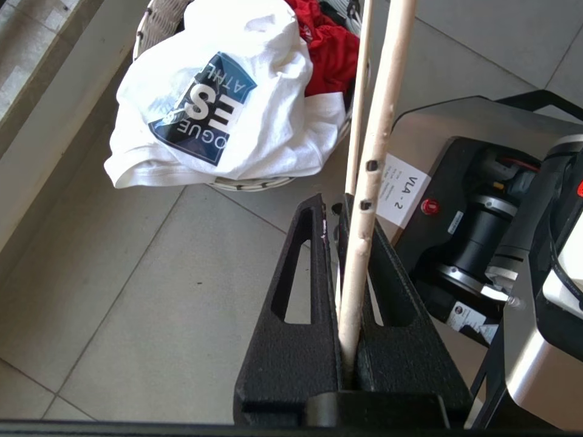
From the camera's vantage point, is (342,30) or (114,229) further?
(114,229)

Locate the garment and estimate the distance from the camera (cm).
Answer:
(217, 103), 52.5 cm

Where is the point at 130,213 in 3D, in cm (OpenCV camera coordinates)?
(-37.1, -1.2, 91.5)

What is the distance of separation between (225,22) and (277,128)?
14.7 cm

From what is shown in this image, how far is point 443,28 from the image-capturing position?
3.000ft

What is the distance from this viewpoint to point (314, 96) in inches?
22.30

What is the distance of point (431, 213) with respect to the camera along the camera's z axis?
66.0 cm

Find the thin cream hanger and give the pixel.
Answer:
[372, 164]

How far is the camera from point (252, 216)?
35.73 inches

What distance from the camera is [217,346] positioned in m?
0.90

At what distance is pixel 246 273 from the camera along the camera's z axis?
0.90 metres

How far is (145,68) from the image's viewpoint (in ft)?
1.75

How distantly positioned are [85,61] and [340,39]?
49.1cm

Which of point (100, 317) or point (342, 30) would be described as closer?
point (342, 30)

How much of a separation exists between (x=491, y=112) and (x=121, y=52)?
0.74m

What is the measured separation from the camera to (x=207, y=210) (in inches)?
35.84

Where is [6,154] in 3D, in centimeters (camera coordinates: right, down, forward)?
(-50.0, -11.2, 69.8)

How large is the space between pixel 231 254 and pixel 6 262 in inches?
19.19

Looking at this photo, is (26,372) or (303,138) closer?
(303,138)
